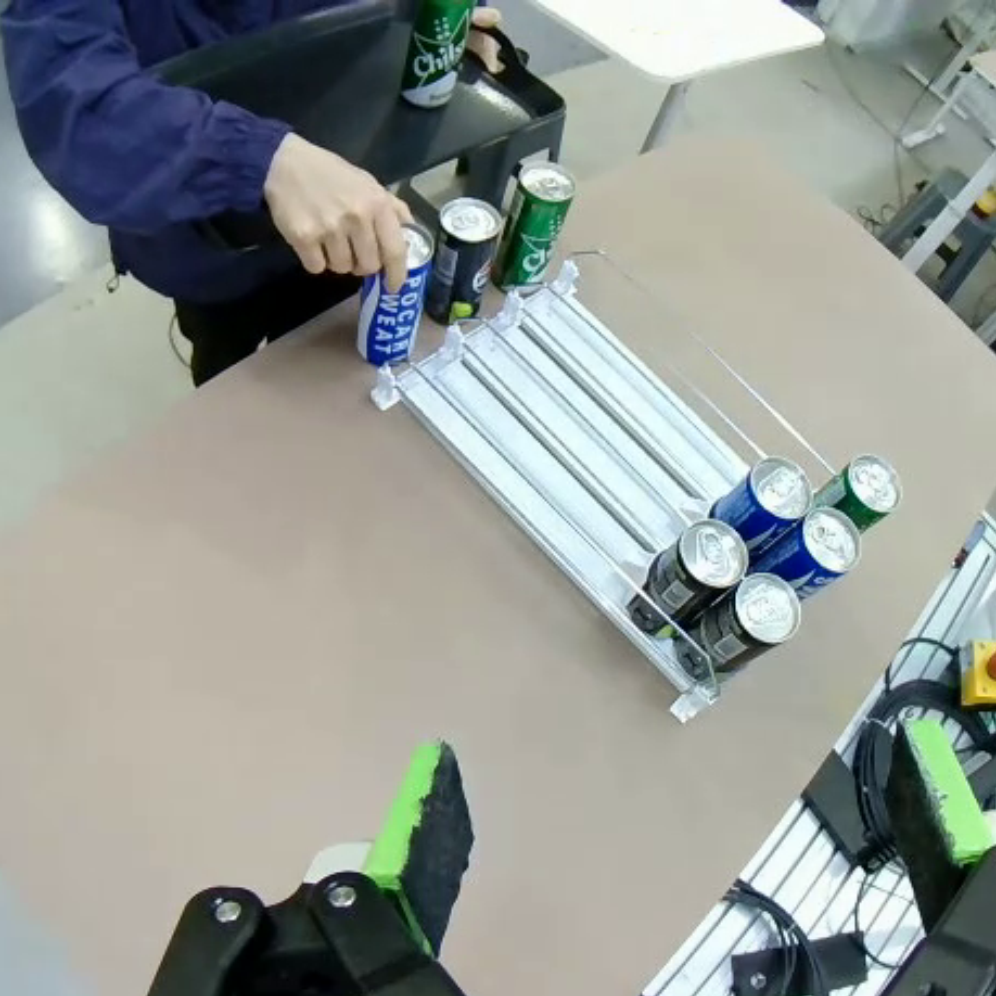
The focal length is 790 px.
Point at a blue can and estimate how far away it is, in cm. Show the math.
Position in the image: (771, 500)
Edges: (744, 479), (788, 526)
Apparent span = √((788 - 744)² + (526 - 479)²) = 64 px
Physical span ≈ 4.7 cm
Depth = focal length × physical span / apparent span = 790 × 4.7 / 64 = 58.0 cm
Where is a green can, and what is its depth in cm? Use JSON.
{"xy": [543, 196], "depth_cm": 63.0}
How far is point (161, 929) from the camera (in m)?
0.427
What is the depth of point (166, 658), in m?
0.505
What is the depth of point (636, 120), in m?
2.460
